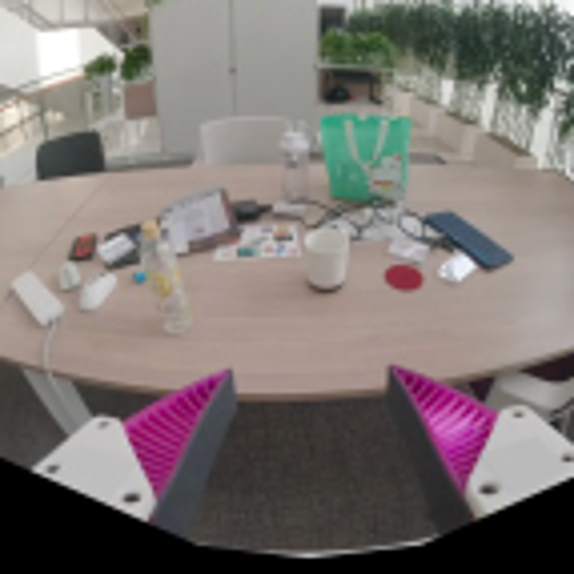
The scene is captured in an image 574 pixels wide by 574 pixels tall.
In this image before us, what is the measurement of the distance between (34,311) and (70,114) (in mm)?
5178

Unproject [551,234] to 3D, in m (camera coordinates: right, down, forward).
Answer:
(0.831, -0.135, 0.866)

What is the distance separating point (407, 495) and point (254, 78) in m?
3.292

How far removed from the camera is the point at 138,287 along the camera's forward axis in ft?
2.489

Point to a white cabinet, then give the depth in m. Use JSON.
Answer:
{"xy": [234, 54], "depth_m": 2.669}

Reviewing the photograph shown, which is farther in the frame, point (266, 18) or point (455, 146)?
point (455, 146)

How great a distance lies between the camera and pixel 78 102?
13.882ft

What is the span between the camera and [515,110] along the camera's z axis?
247.1 centimetres

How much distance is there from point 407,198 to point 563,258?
21.29 inches

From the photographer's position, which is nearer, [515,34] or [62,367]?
[62,367]

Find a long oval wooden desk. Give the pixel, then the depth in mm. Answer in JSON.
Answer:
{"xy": [262, 307], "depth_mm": 706}

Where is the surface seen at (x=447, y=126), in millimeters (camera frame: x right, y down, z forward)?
(1856, -1816, 3448)

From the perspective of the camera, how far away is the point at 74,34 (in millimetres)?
3536

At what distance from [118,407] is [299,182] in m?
1.259

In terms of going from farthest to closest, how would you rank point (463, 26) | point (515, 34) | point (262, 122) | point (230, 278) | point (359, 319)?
point (463, 26)
point (515, 34)
point (262, 122)
point (230, 278)
point (359, 319)

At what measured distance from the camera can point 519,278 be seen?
2.378ft

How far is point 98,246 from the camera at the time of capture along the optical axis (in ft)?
2.700

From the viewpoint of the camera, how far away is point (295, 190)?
1015 mm

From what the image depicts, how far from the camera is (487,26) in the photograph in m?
2.322
